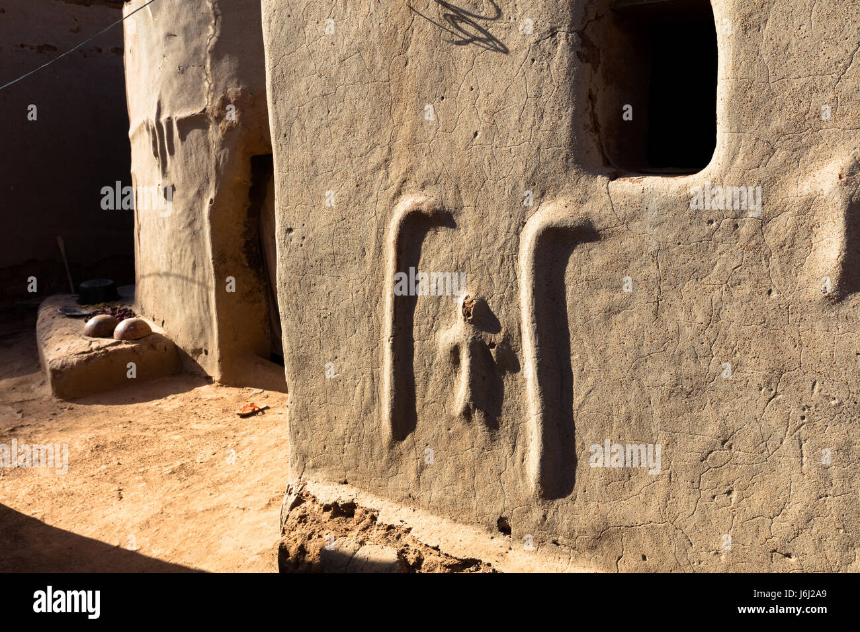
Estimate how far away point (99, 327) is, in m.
6.715
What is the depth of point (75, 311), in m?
7.406
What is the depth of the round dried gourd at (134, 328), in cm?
657.4
